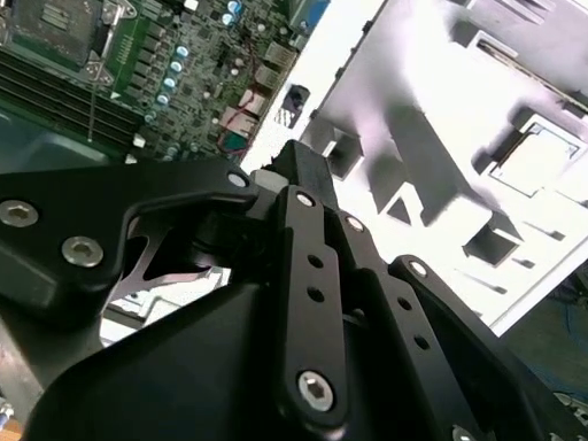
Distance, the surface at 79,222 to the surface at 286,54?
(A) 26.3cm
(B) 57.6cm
(A)
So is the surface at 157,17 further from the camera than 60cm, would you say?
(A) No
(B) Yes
(A)
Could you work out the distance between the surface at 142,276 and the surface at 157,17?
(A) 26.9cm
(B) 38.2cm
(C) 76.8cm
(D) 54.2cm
(A)
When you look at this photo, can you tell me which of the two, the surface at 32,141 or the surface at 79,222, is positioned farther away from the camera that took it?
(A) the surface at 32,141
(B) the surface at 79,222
(A)
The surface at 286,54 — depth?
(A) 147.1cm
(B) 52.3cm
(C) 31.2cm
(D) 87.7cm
(C)
